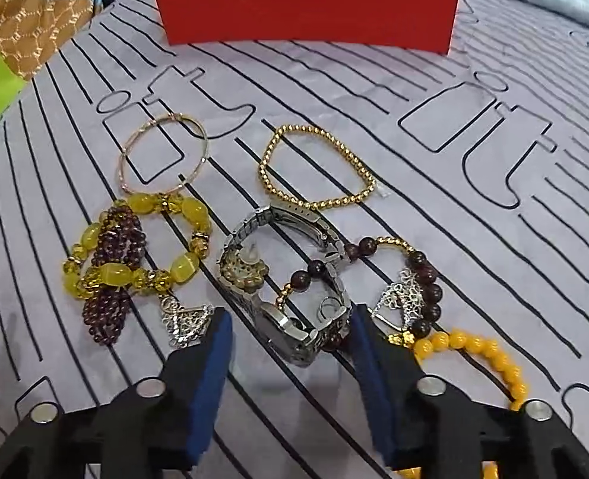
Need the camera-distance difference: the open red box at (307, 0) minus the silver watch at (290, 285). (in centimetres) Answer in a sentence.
Relative to the silver watch at (290, 285), the open red box at (307, 0) is further back by 7.0 centimetres.
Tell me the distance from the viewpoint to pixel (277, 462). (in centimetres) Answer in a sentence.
From the lens, pixel (277, 462) is about 11.5 centimetres away.
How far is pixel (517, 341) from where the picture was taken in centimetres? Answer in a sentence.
Looking through the camera, pixel (517, 341) is about 13.0 centimetres away.
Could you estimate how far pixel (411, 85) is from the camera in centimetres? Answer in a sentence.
The depth of pixel (411, 85) is 21.4 centimetres.
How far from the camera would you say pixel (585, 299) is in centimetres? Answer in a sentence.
In this image, the depth of pixel (585, 299) is roughly 13.4 centimetres.
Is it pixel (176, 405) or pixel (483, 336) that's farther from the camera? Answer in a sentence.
Ranking pixel (176, 405) and pixel (483, 336) by depth, the farther comes out as pixel (483, 336).
